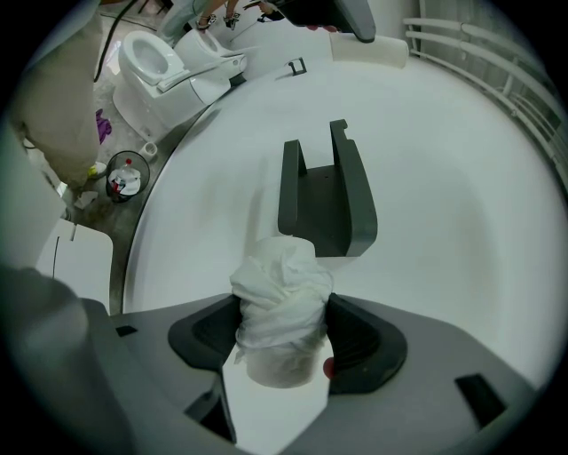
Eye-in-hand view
proximity winner the spot at pixel x=201, y=122 vs the new roll at x=282, y=312 ... The new roll at x=282, y=312.
proximity winner the spot at pixel x=229, y=114 vs the spot at pixel x=349, y=205 ... The spot at pixel x=349, y=205.
proximity winner the spot at pixel x=249, y=323 vs the spot at pixel x=275, y=168 ... The spot at pixel x=249, y=323.
proximity winner the spot at pixel x=246, y=338 vs the spot at pixel x=212, y=214 ... The spot at pixel x=246, y=338.
distance the new roll at x=282, y=312 to the spot at pixel x=246, y=338 ... 38 millimeters.
